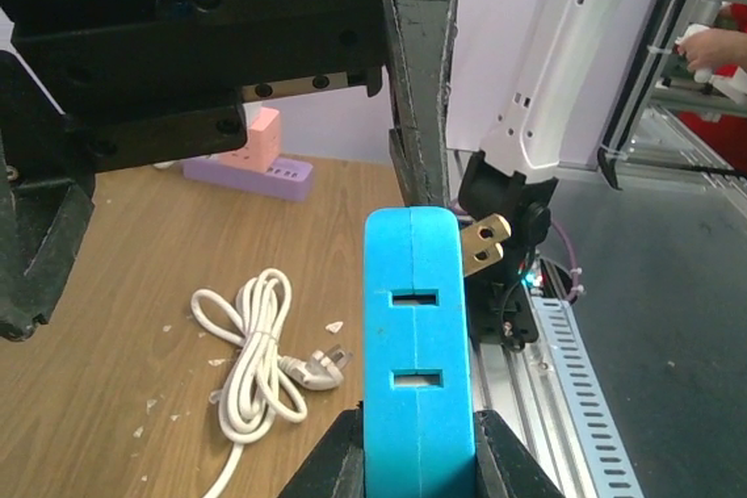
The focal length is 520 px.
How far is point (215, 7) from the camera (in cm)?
13.6
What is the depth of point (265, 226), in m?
0.598
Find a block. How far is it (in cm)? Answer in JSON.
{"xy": [260, 151], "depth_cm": 62.0}
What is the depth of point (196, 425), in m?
0.392
